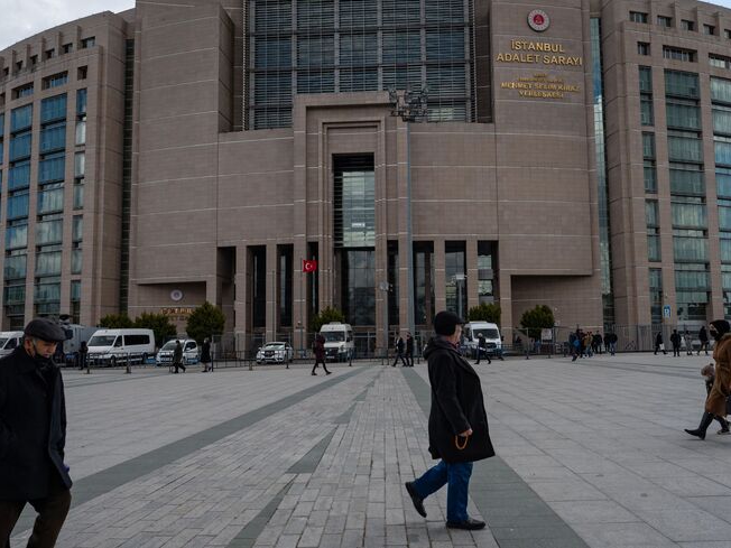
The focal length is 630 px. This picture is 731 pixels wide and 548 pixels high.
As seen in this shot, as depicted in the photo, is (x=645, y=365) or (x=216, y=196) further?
(x=216, y=196)

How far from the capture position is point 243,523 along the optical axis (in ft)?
16.4

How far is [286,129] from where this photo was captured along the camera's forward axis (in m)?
61.2

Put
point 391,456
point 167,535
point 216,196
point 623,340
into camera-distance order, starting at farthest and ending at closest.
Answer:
point 216,196 → point 623,340 → point 391,456 → point 167,535

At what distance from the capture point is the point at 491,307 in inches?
2074

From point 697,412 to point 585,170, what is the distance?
52265mm

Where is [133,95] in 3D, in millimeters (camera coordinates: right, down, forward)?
(-23734, -18319, 66162)

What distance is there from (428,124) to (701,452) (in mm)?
54771

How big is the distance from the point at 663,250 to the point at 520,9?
26.6 m

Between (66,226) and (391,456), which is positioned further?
(66,226)

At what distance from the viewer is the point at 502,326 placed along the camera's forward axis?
57.1 metres

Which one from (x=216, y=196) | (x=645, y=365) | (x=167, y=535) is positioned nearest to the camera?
(x=167, y=535)

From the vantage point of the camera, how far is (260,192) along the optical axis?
200 ft

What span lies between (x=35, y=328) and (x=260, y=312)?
2483 inches

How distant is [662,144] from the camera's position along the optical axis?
5984 centimetres

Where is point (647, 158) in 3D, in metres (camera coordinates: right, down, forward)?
(27.36, -11.20, 60.06)

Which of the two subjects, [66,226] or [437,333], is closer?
[437,333]

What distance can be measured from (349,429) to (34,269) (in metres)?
67.4

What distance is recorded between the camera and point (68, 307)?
64.5 m

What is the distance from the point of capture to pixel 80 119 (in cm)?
6681

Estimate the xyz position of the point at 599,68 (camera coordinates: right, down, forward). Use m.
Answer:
(23.86, -20.94, 63.42)

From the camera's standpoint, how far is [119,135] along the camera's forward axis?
67.8 meters

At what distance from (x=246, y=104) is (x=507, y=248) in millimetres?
31430
